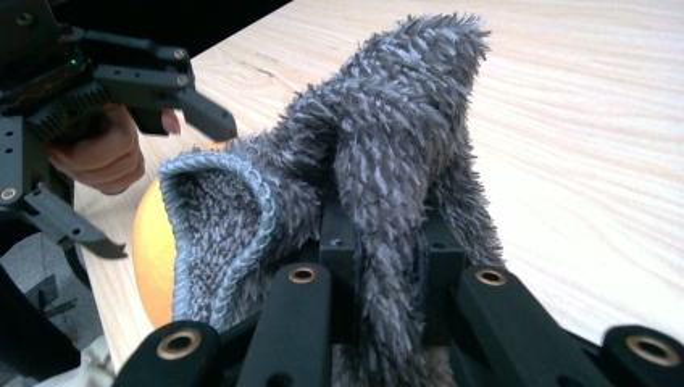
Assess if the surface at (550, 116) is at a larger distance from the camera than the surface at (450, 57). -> Yes
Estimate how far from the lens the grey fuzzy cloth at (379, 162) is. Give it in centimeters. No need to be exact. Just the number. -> 8
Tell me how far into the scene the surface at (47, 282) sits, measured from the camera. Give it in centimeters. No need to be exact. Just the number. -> 132
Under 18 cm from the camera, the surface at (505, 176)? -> No
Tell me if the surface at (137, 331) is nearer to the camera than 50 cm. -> Yes
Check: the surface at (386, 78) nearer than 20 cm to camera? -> Yes
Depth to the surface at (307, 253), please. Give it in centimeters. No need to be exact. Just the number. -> 9
